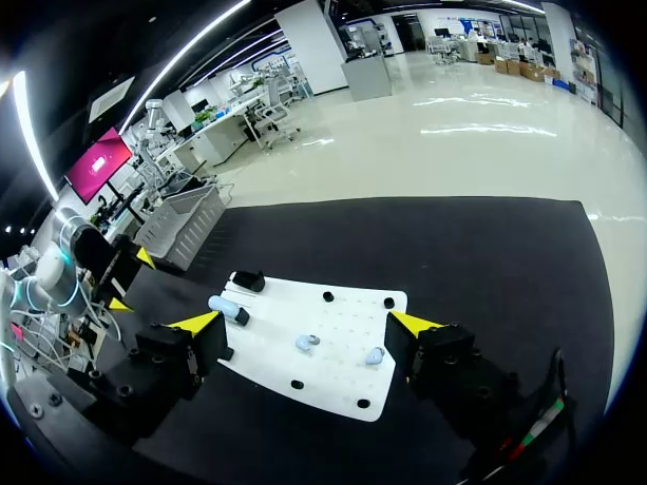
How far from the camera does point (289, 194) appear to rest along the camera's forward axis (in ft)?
6.552

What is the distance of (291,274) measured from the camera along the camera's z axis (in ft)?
1.120

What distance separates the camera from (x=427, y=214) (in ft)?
1.059

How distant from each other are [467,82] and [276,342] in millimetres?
4631

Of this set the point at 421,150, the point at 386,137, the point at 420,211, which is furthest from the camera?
the point at 386,137

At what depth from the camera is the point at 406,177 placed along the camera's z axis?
1556 millimetres

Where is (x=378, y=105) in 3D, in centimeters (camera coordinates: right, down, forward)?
(84.9, -204.1, 283.1)

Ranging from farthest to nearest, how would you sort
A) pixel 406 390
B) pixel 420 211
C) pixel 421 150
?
1. pixel 421 150
2. pixel 420 211
3. pixel 406 390

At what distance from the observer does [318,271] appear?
0.329m

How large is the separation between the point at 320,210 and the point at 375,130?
2.305 metres

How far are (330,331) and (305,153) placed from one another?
2542mm

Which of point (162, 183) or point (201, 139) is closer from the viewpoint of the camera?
point (162, 183)

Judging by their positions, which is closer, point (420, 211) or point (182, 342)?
point (182, 342)

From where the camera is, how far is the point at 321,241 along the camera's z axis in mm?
366

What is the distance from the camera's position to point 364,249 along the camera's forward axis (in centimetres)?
32.5

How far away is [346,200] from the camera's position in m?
0.409

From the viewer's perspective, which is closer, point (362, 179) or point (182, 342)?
point (182, 342)

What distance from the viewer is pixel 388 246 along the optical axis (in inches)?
12.34

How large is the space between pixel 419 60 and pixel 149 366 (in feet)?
23.349

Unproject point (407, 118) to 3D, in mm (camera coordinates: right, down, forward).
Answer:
(1024, -1464, 2229)

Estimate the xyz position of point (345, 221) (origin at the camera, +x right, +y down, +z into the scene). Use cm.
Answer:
(3.7, -3.5, 37.6)

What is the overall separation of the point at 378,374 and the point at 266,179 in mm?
2461

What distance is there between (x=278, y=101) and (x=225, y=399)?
3584 mm
